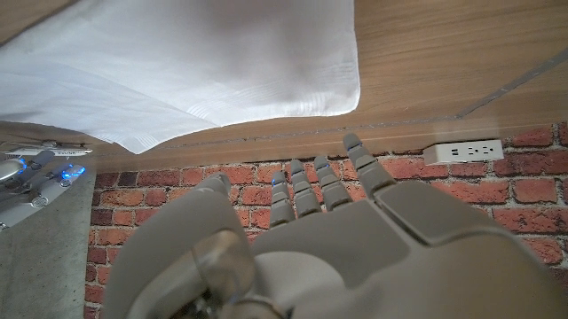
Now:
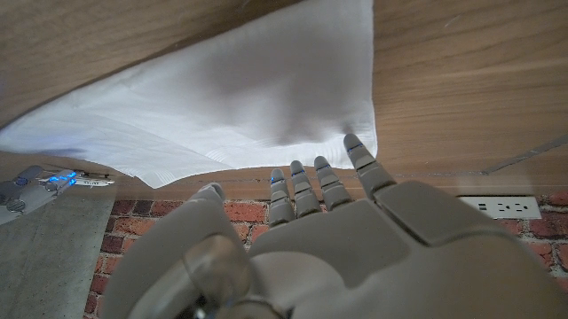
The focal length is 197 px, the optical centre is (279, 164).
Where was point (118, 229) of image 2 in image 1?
[105, 202]
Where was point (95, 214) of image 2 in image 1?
[77, 190]
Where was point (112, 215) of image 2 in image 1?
[96, 189]
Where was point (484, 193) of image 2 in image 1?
[457, 139]
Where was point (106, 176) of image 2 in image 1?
[82, 145]
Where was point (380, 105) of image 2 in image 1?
[362, 40]
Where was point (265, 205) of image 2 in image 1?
[253, 166]
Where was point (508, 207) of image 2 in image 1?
[476, 151]
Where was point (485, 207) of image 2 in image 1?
[456, 152]
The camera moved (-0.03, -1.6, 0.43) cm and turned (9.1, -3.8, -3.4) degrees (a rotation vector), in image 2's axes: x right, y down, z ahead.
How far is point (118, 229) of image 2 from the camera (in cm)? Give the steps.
Same point in image 1: (105, 202)
Lens distortion: small
With the camera's turn undone = (105, 202) rotated by (-9.1, 3.8, 3.4) degrees = (118, 223)
Shift in y = 223 − 229 = -6 px, too small to triangulate
Depth ≈ 81.1 cm
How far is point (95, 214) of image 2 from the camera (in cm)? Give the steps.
Same point in image 1: (77, 190)
Lens distortion: small
With the camera's turn undone = (77, 190) rotated by (-9.1, 3.8, 3.4) degrees = (95, 209)
Shift in y = 209 − 214 = -5 px, too small to triangulate
Depth ≈ 87.2 cm
